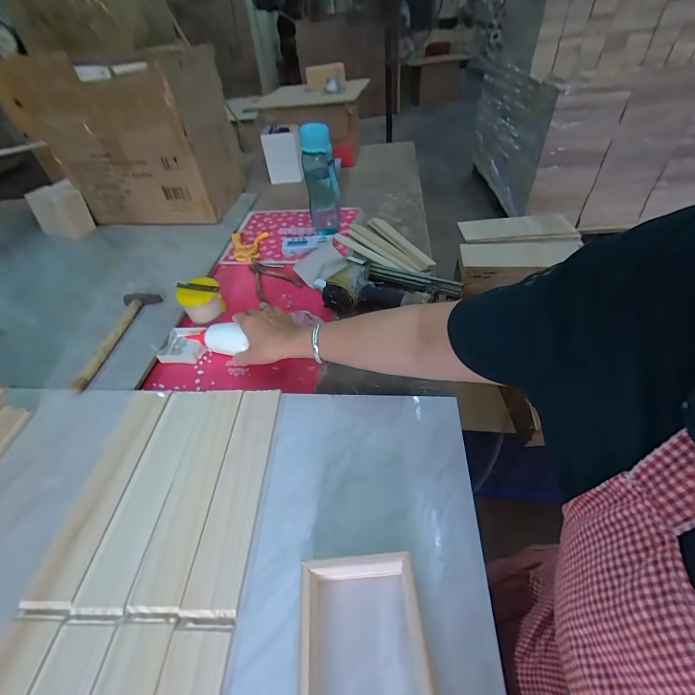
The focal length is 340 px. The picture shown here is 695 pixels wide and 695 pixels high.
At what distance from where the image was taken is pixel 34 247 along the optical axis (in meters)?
0.937

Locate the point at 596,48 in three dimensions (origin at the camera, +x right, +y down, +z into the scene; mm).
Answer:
(1173, -1411, 1587)

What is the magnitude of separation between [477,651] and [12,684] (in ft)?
1.404

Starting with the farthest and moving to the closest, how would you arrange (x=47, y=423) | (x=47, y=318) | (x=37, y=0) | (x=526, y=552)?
(x=37, y=0)
(x=47, y=318)
(x=47, y=423)
(x=526, y=552)

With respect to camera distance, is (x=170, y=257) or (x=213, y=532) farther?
(x=170, y=257)

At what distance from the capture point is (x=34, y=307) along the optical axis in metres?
0.722

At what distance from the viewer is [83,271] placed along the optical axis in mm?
823

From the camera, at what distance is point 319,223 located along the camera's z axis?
1052mm

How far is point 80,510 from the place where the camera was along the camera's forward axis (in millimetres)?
410

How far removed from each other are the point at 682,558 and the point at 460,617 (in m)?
0.244

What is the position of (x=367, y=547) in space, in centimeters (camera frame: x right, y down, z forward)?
(2.2, 22.2, 37.2)

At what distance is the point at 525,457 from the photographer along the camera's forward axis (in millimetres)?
871

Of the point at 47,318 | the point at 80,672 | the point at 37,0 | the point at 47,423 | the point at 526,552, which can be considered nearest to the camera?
the point at 80,672

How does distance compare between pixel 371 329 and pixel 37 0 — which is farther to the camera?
pixel 37 0

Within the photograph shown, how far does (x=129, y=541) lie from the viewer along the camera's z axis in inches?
15.03

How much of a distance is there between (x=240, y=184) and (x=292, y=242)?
1.343ft

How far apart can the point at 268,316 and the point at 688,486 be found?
1.628ft

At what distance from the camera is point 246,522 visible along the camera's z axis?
401 millimetres

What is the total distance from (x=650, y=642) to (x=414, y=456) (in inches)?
11.28

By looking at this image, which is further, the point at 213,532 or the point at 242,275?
the point at 242,275

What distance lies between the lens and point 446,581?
345 mm

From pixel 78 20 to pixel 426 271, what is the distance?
1.098 metres

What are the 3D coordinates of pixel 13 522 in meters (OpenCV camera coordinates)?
(-0.403, 0.211, 0.406)
